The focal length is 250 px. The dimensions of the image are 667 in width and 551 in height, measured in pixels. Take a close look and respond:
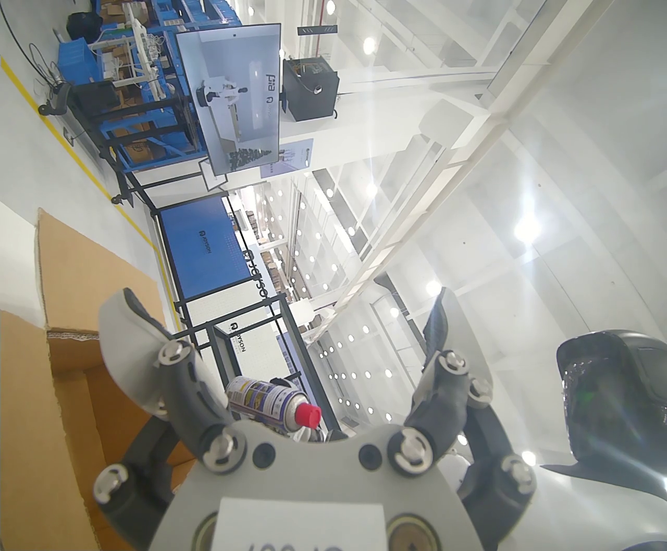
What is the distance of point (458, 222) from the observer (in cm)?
481.8

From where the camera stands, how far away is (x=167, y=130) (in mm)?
2392

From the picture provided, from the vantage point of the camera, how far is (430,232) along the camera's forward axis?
17.400 feet

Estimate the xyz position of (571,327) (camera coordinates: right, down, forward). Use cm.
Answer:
(406.3, 76.0, 374.3)

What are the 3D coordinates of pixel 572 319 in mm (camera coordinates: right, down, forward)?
(4061, 624, 3728)

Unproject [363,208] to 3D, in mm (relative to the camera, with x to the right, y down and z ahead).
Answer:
(990, -1581, 5511)

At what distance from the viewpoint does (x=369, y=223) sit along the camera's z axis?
5544 mm

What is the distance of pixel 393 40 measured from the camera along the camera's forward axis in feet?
12.751

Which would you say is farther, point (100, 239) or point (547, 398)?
point (547, 398)

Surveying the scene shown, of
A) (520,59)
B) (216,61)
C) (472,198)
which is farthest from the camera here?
(472,198)

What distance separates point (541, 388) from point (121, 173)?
6.886 meters

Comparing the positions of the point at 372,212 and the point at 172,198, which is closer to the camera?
the point at 172,198

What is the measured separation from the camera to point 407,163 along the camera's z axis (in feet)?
15.531

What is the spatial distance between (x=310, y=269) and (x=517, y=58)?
209.26 inches

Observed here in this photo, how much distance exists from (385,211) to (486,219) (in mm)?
1874

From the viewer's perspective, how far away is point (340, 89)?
336.7cm

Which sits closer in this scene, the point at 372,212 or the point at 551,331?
the point at 551,331

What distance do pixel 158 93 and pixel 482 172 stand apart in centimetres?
504.1

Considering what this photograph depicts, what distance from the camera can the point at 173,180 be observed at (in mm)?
3141

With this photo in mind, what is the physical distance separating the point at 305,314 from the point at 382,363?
7.399ft

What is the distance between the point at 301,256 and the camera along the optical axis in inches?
255.92

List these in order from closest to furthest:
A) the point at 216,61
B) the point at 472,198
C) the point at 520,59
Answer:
the point at 216,61 < the point at 520,59 < the point at 472,198

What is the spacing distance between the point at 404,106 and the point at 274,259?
402.3 cm
